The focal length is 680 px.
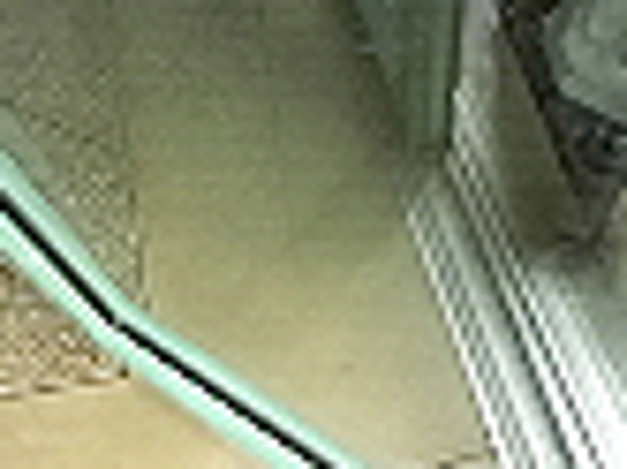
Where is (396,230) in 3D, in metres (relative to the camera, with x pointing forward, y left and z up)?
(1.343, -0.165, 0.008)

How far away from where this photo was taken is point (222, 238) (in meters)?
1.28

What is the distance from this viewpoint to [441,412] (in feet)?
3.86

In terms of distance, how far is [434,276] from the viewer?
1.31m

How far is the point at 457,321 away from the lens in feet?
4.11

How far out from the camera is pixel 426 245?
133.5 cm

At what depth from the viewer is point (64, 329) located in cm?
128.8

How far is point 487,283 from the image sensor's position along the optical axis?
48.72 inches

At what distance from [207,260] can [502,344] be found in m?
0.56

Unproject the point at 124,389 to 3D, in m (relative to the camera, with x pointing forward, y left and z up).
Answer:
(1.242, 0.334, -0.275)

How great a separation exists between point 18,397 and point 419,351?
28.42 inches

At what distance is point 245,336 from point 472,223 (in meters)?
0.47

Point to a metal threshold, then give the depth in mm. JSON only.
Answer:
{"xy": [479, 359], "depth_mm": 1203}

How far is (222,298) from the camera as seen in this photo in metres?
1.27

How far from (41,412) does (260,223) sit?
509 mm
